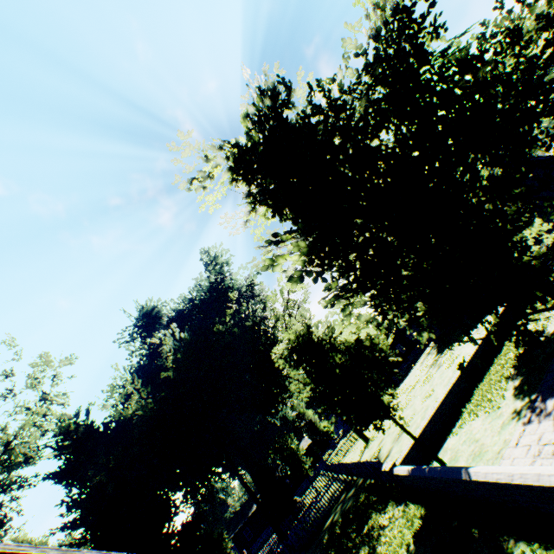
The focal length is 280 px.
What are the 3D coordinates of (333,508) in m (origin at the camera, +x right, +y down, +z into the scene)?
(4.14, 16.90, 20.22)

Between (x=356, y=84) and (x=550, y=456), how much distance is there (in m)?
8.31

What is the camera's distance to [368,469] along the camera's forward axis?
15445mm

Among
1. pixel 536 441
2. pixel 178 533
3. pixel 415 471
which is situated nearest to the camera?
pixel 536 441

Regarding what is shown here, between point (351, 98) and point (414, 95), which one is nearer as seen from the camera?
point (414, 95)

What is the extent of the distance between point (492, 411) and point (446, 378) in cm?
1026

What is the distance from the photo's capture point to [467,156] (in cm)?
344

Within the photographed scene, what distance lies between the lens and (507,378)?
34.2ft

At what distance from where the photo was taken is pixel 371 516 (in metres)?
12.3

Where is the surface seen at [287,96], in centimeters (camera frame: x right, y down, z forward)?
(19, -312, 479)

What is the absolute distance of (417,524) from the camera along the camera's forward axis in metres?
8.56

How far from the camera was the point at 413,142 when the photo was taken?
3.56 metres

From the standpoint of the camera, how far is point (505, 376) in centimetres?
1056

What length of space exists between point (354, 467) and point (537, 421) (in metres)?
14.7

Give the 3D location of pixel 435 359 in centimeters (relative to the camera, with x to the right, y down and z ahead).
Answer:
(1619, 843, 2823)

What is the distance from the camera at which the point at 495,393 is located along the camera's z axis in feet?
34.2

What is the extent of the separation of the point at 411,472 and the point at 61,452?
3542 centimetres

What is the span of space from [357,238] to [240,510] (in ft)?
220

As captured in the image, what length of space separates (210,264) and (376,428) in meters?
37.8

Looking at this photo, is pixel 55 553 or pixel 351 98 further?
pixel 351 98

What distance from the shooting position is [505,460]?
23.4 ft

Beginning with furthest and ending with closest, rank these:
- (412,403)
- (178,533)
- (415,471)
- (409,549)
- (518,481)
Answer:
(178,533) → (412,403) → (415,471) → (409,549) → (518,481)
